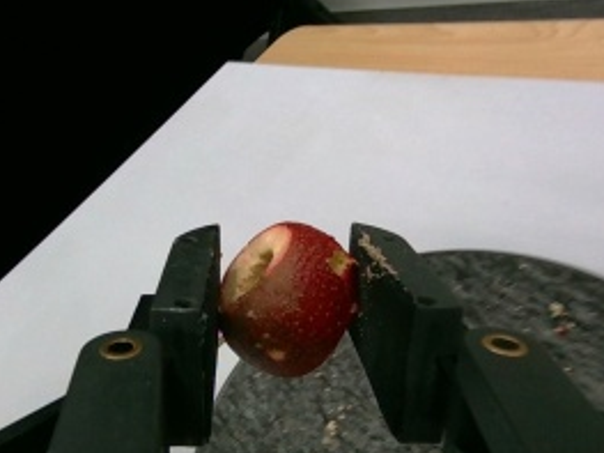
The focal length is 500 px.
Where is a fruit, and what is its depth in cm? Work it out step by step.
Position in the image: (288, 293)
Edge pixels: (255, 363), (320, 232)
Size in the image = √((320 − 255)² + (363 − 232)²) = 146 px
Real size ≈ 3.0 cm
Depth = focal length × real size ÷ size in the image = 500 × 3.0 ÷ 146 = 10.3 cm
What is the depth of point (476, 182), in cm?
28.7
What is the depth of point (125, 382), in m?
0.064
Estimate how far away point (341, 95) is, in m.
0.414
